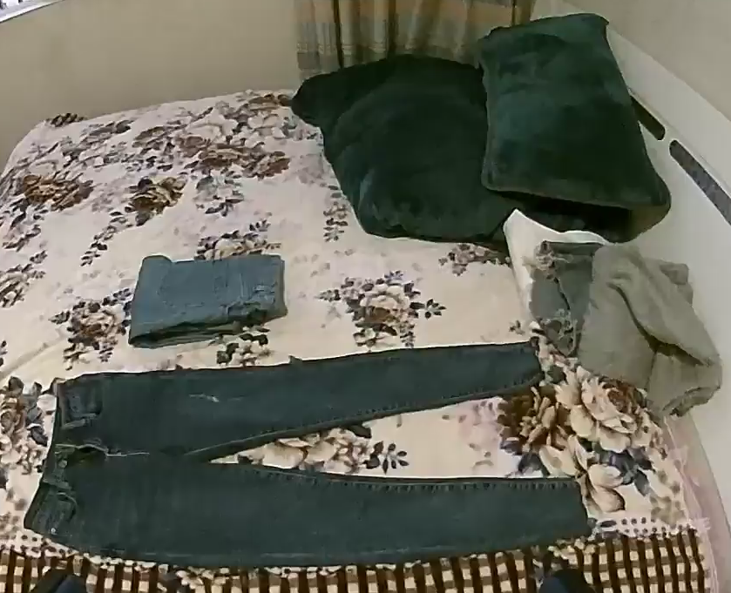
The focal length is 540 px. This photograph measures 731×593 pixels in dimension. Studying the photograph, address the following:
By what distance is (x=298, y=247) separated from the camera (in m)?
1.160

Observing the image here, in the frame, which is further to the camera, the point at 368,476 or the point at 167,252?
the point at 167,252

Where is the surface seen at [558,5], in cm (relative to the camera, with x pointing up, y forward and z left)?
(97.3, 148.5, -62.9)

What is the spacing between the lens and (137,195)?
4.346 ft

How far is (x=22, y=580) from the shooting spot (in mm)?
606

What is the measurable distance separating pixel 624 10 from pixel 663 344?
906mm

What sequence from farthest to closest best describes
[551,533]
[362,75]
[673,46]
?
1. [362,75]
2. [673,46]
3. [551,533]

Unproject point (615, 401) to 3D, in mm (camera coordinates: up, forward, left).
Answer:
(-170, 895, -459)

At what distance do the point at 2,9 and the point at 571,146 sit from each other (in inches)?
86.32

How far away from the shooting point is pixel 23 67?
172.6 centimetres

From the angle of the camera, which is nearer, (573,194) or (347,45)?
(573,194)

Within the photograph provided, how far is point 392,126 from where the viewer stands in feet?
4.082

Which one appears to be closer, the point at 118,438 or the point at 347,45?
the point at 118,438

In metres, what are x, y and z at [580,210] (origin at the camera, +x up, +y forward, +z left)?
(0.206, 1.110, -0.468)

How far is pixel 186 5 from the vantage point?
5.660 ft

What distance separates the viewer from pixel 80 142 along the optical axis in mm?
1587

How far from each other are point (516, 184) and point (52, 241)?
1094 mm

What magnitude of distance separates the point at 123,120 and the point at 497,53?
47.84 inches

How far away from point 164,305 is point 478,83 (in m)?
0.927

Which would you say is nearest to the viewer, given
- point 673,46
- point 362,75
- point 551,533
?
point 551,533

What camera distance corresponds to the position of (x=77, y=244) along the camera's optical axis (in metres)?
1.183

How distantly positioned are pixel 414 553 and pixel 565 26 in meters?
1.317

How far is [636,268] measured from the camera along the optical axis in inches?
35.22
